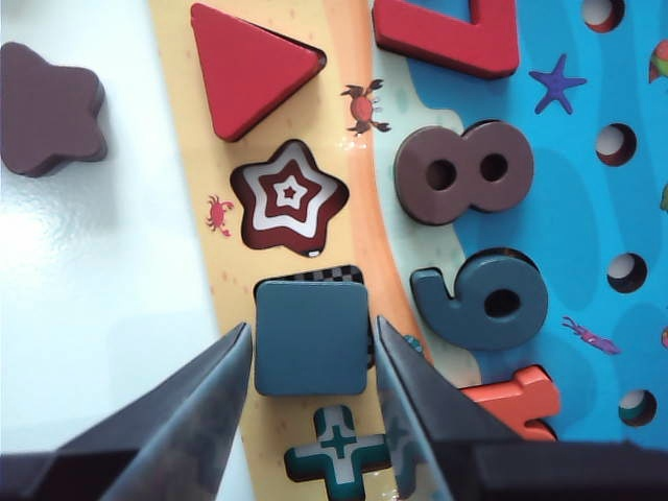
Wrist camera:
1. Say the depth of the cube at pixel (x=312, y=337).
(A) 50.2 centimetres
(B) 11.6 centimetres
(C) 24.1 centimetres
B
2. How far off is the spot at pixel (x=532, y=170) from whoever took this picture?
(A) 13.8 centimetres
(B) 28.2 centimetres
A
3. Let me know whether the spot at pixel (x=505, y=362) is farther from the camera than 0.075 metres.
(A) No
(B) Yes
B
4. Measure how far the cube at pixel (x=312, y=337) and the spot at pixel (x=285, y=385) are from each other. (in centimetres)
1.4 centimetres
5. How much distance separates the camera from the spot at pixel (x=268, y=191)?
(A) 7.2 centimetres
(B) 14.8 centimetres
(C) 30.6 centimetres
B
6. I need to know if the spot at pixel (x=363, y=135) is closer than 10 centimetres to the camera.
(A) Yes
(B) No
B
